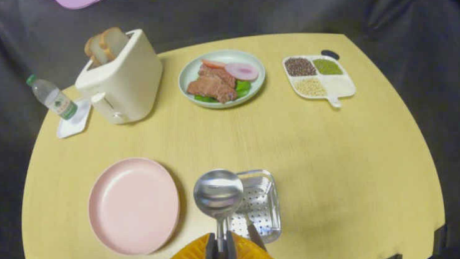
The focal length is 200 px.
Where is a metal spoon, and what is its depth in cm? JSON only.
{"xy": [218, 194], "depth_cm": 16.4}
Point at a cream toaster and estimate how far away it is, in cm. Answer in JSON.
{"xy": [122, 78], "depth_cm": 32.7}
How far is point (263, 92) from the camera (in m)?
0.431
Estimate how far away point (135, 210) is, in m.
0.350
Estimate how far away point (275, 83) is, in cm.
43.8
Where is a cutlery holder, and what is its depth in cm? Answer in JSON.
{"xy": [261, 206], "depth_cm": 31.2}
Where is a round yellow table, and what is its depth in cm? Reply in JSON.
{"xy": [349, 171], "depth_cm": 32.4}
